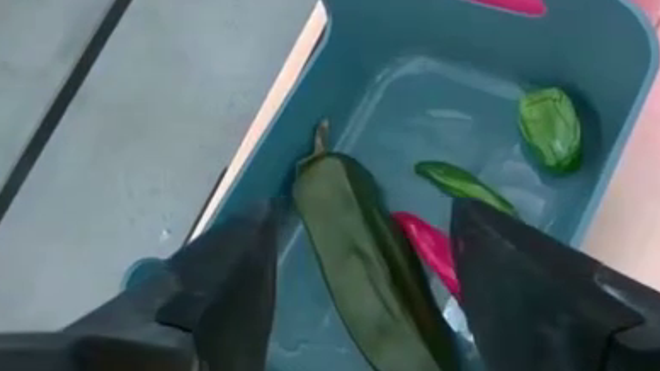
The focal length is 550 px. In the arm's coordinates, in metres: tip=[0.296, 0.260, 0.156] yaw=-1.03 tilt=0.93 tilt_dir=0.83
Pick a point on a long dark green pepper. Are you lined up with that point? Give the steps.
Long dark green pepper: pixel (376, 276)
Spot straight below the gripper: (471, 343)
Gap right in the picture ≈ -0.031 m
Gap up in the picture ≈ 0.024 m
Picture right, in the arm's axes = (cos(yaw), sin(yaw)) = (cos(-1.03), sin(-1.03)) = (0.515, -0.857)
Picture up, in the arm's axes = (-sin(yaw), cos(yaw)) = (0.857, 0.515)
Move = gap right · picture right + gap up · picture up = -0.031 · (0.515, -0.857) + 0.024 · (0.857, 0.515) = (0.005, 0.039) m
Goal = tip + move = (0.296, 0.260) + (0.005, 0.039) = (0.301, 0.299) m
Length of the move = √(0.005² + 0.039²) = 0.039 m
Lined up (within 0.02 m)? 0.039 ≥ 0.02, so no
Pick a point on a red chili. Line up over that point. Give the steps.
Red chili: pixel (431, 249)
Spot straight below the gripper: (471, 343)
Gap right in the picture ≈ -0.011 m
Gap up in the picture ≈ 0.039 m
Picture right, in the arm's axes = (cos(yaw), sin(yaw)) = (cos(-1.03), sin(-1.03)) = (0.515, -0.857)
Picture up, in the arm's axes = (-sin(yaw), cos(yaw)) = (0.857, 0.515)
Move = gap right · picture right + gap up · picture up = -0.011 · (0.515, -0.857) + 0.039 · (0.857, 0.515) = (0.028, 0.030) m
Goal = tip + move = (0.296, 0.260) + (0.028, 0.030) = (0.324, 0.290) m
Length of the move = √(0.028² + 0.030²) = 0.041 m
Lined up before the move (within 0.02 m)? 0.041 ≥ 0.02, so no
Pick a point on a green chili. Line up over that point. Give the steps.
Green chili: pixel (465, 181)
Spot straight below the gripper: (471, 343)
Gap right in the picture ≈ 0.008 m
Gap up in the picture ≈ 0.070 m
Picture right, in the arm's axes = (cos(yaw), sin(yaw)) = (cos(-1.03), sin(-1.03)) = (0.515, -0.857)
Picture up, in the arm's axes = (-sin(yaw), cos(yaw)) = (0.857, 0.515)
Move = gap right · picture right + gap up · picture up = 0.008 · (0.515, -0.857) + 0.070 · (0.857, 0.515) = (0.064, 0.029) m
Goal = tip + move = (0.296, 0.260) + (0.064, 0.029) = (0.360, 0.289) m
Length of the move = √(0.064² + 0.029²) = 0.070 m
Lined up before the move (within 0.02 m)? 0.070 ≥ 0.02, so no
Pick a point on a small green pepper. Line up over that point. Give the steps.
Small green pepper: pixel (550, 131)
Spot straight below the gripper: (471, 343)
Gap right in the picture ≈ 0.048 m
Gap up in the picture ≈ 0.081 m
Picture right, in the arm's axes = (cos(yaw), sin(yaw)) = (cos(-1.03), sin(-1.03)) = (0.515, -0.857)
Picture up, in the arm's axes = (-sin(yaw), cos(yaw)) = (0.857, 0.515)
Move = gap right · picture right + gap up · picture up = 0.048 · (0.515, -0.857) + 0.081 · (0.857, 0.515) = (0.094, 0.001) m
Goal = tip + move = (0.296, 0.260) + (0.094, 0.001) = (0.390, 0.261) m
Length of the move = √(0.094² + 0.001²) = 0.094 m
Lined up before the move (within 0.02 m)? 0.094 ≥ 0.02, so no
